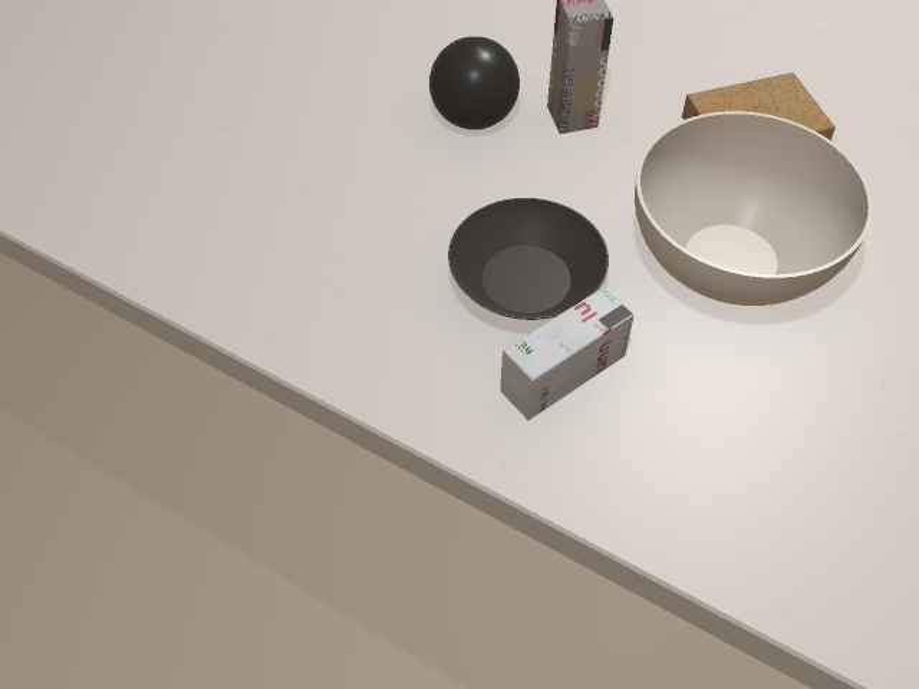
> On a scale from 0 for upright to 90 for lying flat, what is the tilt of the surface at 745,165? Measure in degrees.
32
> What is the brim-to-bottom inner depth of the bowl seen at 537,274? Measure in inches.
1
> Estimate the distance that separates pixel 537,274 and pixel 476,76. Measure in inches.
6
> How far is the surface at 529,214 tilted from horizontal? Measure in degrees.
49
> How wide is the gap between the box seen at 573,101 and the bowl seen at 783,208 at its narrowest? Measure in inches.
3
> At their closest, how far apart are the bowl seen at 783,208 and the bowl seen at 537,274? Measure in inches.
1
